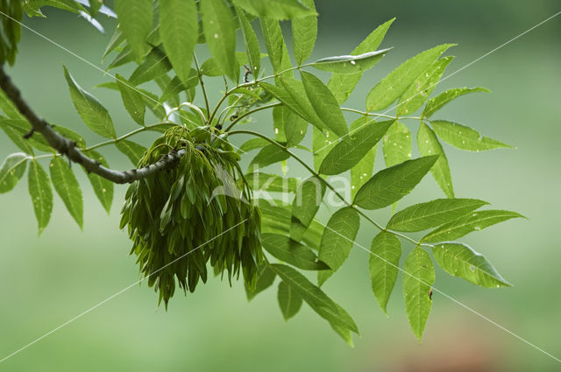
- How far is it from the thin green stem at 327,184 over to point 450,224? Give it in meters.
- 0.098 m
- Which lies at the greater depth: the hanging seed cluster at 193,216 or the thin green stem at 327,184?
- The thin green stem
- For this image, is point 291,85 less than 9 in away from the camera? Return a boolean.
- False
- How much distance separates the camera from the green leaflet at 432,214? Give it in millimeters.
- 546 mm
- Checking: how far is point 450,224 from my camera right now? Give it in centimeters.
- 55.9 cm
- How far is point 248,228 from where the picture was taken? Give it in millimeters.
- 496 mm
